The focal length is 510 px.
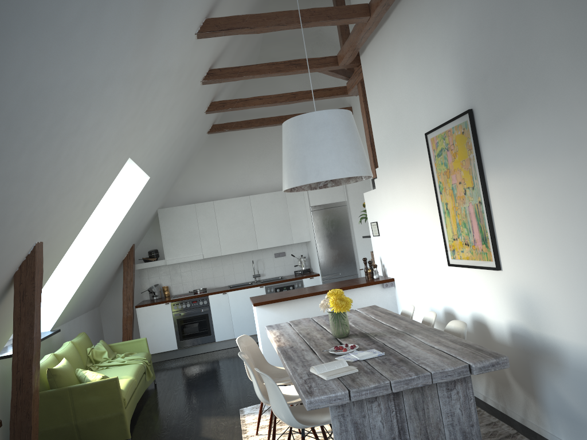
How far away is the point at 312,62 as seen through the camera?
19.5 ft

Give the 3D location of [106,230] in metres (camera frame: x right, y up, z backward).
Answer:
(-2.26, -0.13, -6.13)

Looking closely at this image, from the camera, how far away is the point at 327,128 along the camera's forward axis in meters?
3.60

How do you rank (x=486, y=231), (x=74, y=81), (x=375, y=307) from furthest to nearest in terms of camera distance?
(x=375, y=307) → (x=486, y=231) → (x=74, y=81)

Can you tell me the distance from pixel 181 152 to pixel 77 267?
84.9 inches

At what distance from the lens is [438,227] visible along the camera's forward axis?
4.56 metres

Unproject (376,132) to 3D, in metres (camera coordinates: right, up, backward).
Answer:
(0.95, 1.00, -5.79)

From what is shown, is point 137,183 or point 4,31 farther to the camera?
point 137,183

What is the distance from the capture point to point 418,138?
469 centimetres

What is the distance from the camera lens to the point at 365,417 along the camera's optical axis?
2.82 metres

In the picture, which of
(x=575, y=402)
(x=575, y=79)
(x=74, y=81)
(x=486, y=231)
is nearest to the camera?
(x=575, y=79)

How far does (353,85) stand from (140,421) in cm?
457

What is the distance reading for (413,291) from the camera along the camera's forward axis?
5.43 m

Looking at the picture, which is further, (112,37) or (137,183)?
(137,183)

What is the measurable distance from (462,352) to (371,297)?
3.03 metres

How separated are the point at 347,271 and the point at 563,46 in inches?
231

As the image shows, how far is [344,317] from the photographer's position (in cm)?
383

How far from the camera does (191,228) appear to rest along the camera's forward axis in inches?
325

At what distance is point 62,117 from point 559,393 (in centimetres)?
347

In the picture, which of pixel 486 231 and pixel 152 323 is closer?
pixel 486 231

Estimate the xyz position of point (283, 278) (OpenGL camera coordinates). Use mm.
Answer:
(-169, -978, -8545)

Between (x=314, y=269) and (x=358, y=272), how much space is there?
0.79 m

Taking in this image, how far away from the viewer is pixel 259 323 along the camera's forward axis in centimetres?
579
